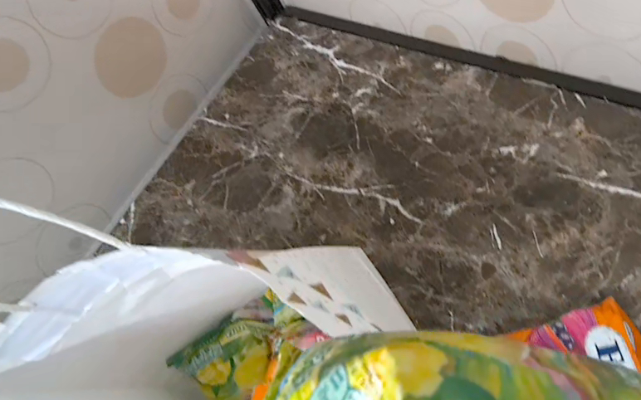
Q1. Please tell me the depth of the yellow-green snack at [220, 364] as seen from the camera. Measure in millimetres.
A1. It's about 524 millimetres away.

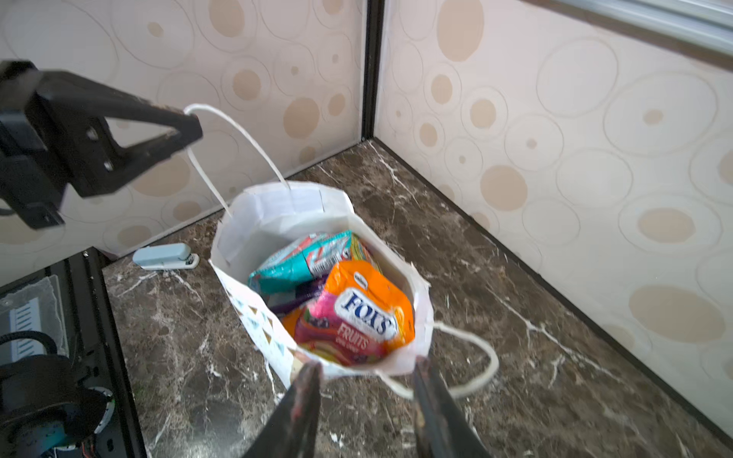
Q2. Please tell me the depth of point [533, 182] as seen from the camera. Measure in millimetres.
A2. It's about 514 millimetres away.

